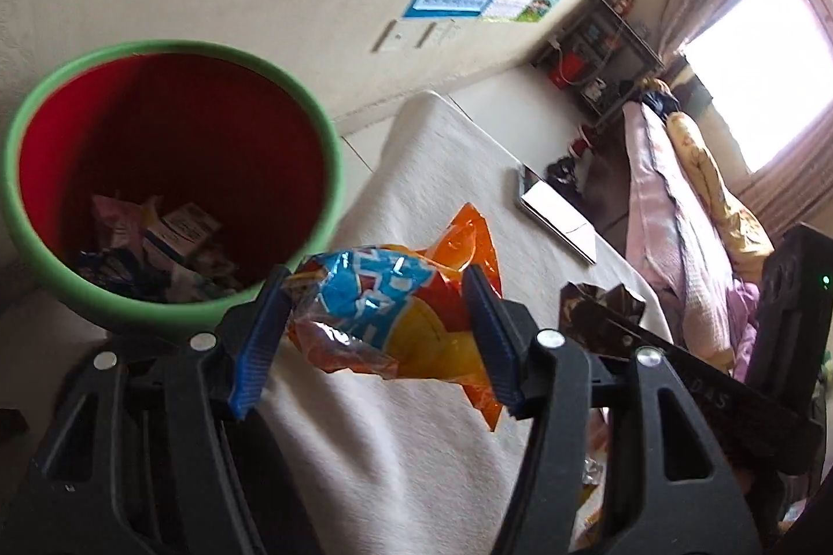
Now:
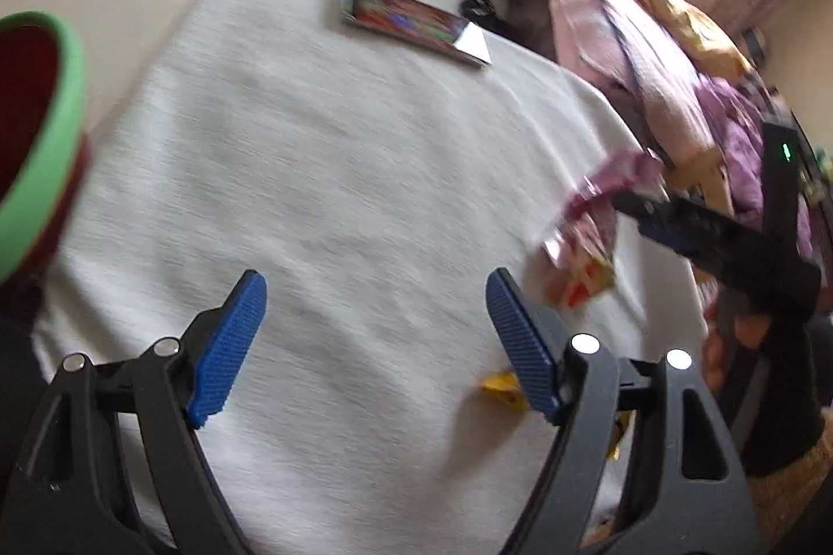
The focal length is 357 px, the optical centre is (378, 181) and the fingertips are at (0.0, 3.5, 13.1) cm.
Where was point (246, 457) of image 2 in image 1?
[405, 517]
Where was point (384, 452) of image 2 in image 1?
[482, 525]
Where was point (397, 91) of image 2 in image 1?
[540, 275]
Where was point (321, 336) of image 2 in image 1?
[474, 441]
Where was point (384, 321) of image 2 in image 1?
[509, 438]
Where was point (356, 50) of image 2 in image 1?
[521, 233]
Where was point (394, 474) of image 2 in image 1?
[481, 541]
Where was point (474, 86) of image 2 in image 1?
[582, 279]
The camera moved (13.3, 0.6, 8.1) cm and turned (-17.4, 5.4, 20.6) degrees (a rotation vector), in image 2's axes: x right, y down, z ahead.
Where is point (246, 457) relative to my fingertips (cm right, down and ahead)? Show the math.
In image 1: (405, 517)
Lens distortion: too large to triangulate
Depth ≈ 13.3 cm
Right of the camera ≈ -6.9 cm
Down from the camera ≈ 14.2 cm
From the fingertips = (right, down, depth) − fingertips = (-6.9, 14.2, 13.3) − (0.0, 3.5, 13.1) = (-6.9, 10.7, 0.2) cm
Is that point where the fingertips would close? no
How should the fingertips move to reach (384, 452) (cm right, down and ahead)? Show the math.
In image 1: (482, 525)
Lens distortion: too large to triangulate
Depth ≈ 15.8 cm
Right of the camera ≈ 0.3 cm
Down from the camera ≈ 15.3 cm
From the fingertips = (right, down, depth) − fingertips = (0.3, 15.3, 15.8) − (0.0, 3.5, 13.1) = (0.3, 11.8, 2.7) cm
Is that point where the fingertips would close? no
